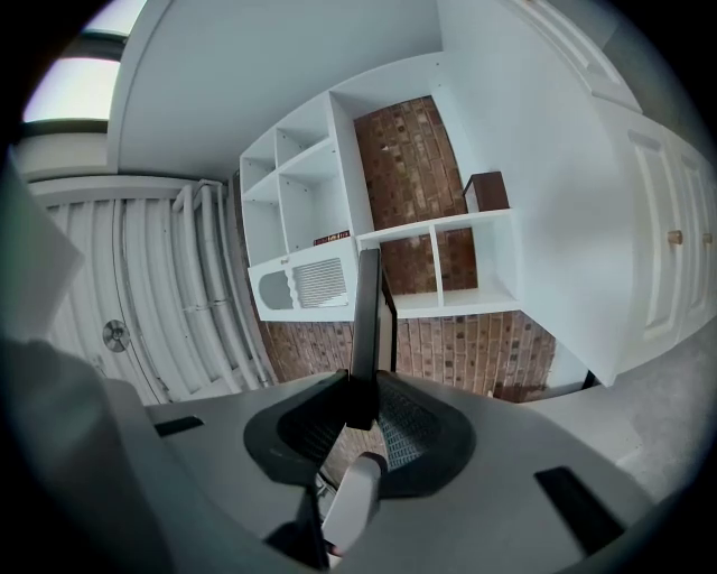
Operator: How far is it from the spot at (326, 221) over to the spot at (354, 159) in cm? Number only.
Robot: 34.0
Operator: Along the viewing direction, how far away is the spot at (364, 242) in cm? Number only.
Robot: 59.0
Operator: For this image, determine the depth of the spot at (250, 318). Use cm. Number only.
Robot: 138.8
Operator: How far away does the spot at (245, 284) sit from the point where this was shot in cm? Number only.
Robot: 136.2
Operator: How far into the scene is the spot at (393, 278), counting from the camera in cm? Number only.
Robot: 85.0
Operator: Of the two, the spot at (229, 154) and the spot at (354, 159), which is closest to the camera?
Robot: spot at (354, 159)
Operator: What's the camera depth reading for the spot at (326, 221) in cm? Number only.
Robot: 86.4
